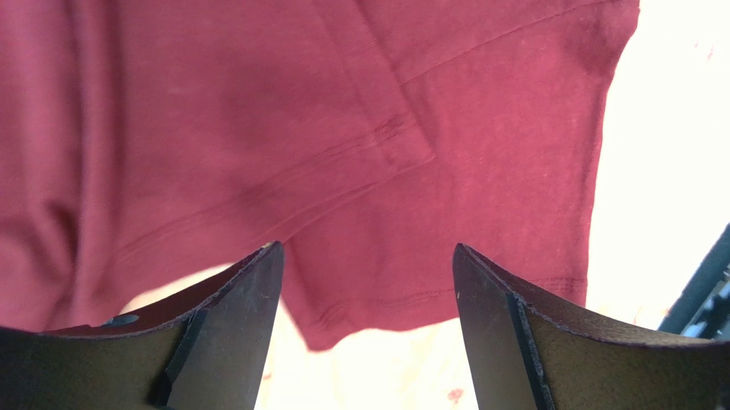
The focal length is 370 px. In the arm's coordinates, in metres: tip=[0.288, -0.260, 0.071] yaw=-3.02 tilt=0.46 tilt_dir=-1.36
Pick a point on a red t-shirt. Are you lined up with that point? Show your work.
Red t-shirt: pixel (368, 130)
Going straight down, the gripper lands at: (374, 196)
Gap right in the picture: about -0.003 m
Gap up in the picture: about 0.038 m
Picture right, in the arm's axes = (cos(yaw), sin(yaw)) = (cos(-3.02), sin(-3.02)) = (-0.993, -0.121)
Picture up, in the arm's axes = (-sin(yaw), cos(yaw)) = (0.121, -0.993)
Move = gap right * picture right + gap up * picture up = -0.003 * (-0.993, -0.121) + 0.038 * (0.121, -0.993) = (0.008, -0.037) m
Target = tip + move = (0.288, -0.260) + (0.008, -0.037) = (0.296, -0.297) m
Distance to move = sqrt(0.008^2 + (-0.037)^2) = 0.038 m
Lined up (within 0.02 m)? 0.038 >= 0.02, so no
